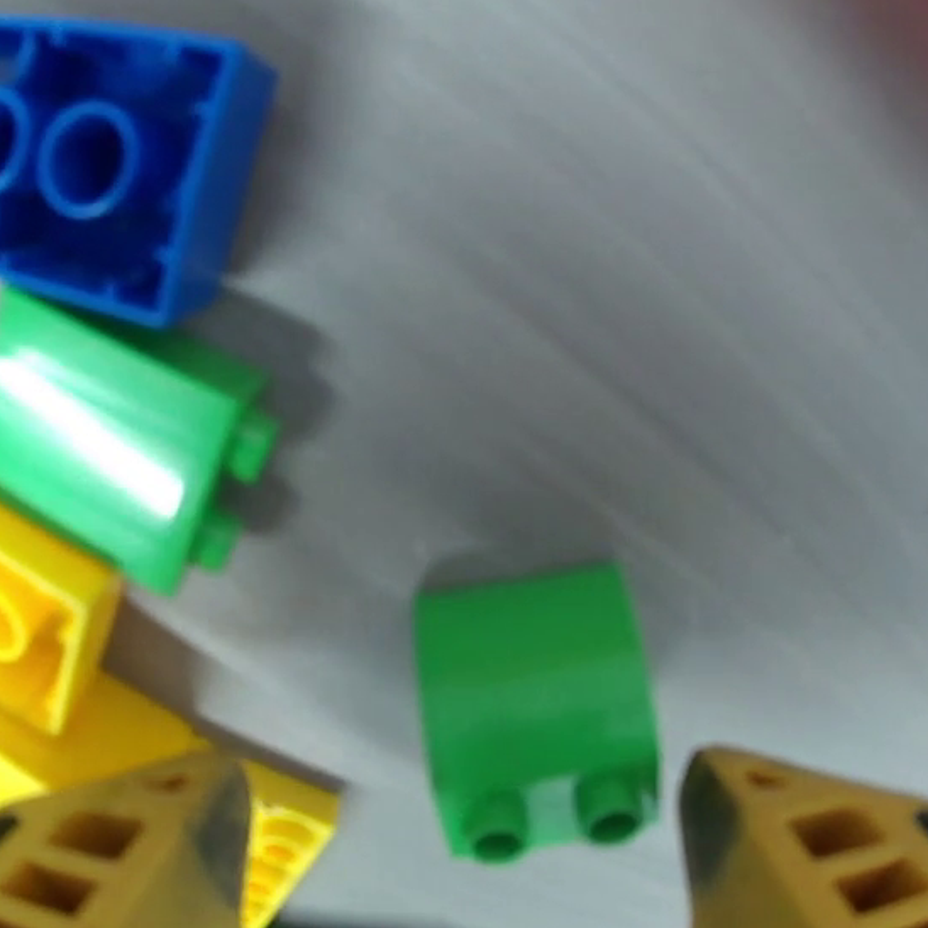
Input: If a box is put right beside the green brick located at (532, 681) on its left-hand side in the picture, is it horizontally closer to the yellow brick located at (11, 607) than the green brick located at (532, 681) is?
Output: yes
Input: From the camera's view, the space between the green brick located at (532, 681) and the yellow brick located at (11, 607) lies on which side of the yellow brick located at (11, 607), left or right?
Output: right
